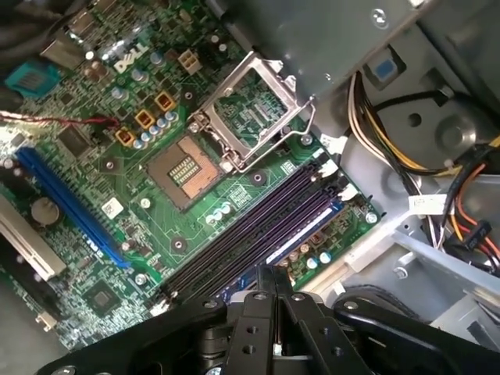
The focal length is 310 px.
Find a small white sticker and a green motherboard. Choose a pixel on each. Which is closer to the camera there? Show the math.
Small white sticker: pixel (431, 203), depth: about 19.1 cm
Green motherboard: pixel (160, 226), depth: about 22.1 cm
Comparison: 19.1 < 22.1
Answer: small white sticker
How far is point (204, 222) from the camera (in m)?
0.22
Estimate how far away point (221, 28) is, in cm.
20.9
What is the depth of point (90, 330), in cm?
22.9
